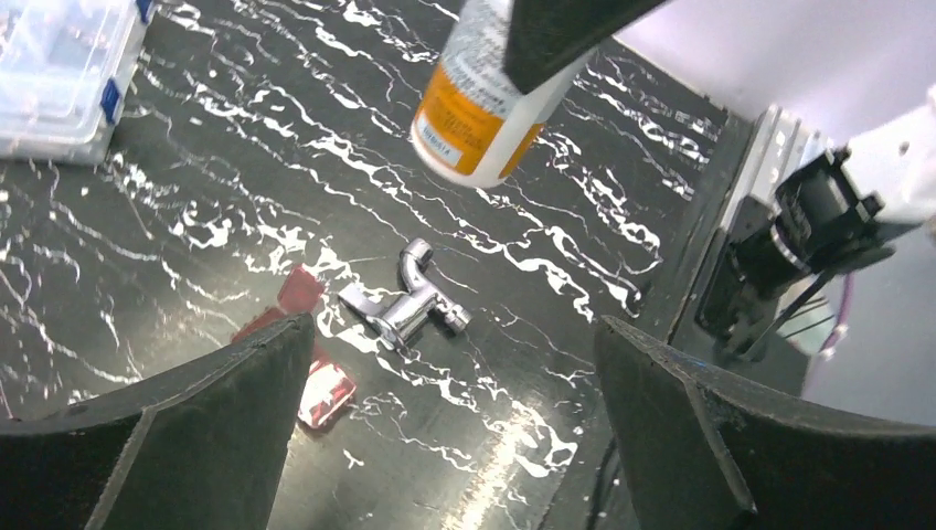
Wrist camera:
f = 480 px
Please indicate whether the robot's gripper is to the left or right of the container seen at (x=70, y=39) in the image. right
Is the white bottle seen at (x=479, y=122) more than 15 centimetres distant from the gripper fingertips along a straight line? nope
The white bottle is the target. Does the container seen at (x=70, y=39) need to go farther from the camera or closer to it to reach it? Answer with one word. closer
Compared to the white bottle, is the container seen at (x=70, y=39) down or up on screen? up
